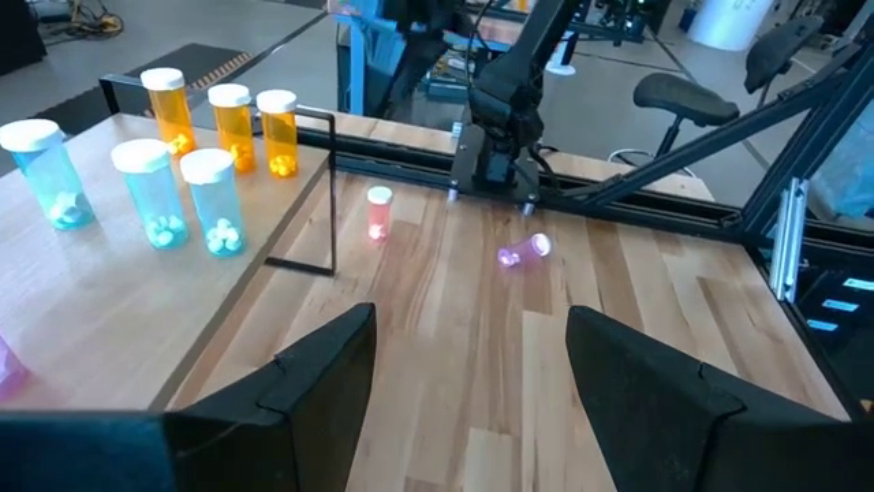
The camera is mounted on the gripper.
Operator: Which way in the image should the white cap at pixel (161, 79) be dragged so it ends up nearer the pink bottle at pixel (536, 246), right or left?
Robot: right
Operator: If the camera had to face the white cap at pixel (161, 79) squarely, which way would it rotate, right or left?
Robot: left
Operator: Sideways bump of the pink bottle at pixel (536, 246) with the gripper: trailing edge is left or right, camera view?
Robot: left
